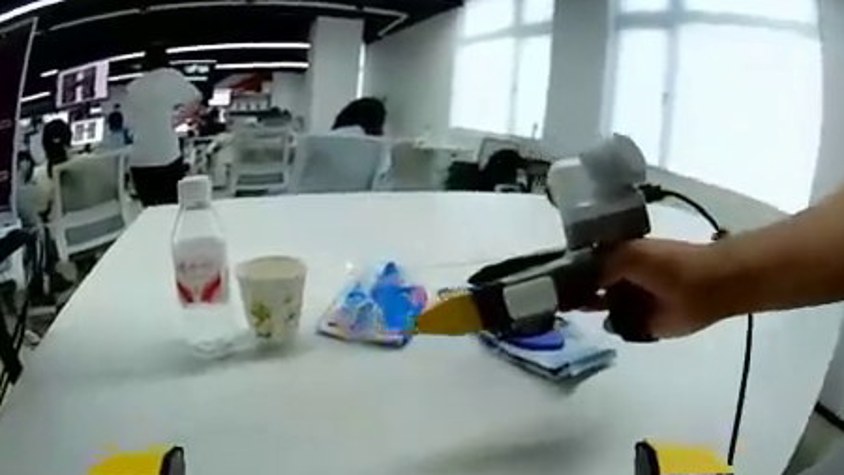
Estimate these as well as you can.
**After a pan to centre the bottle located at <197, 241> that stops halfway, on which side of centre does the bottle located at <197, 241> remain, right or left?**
Left.

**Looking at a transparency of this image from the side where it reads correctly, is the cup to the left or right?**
Left.

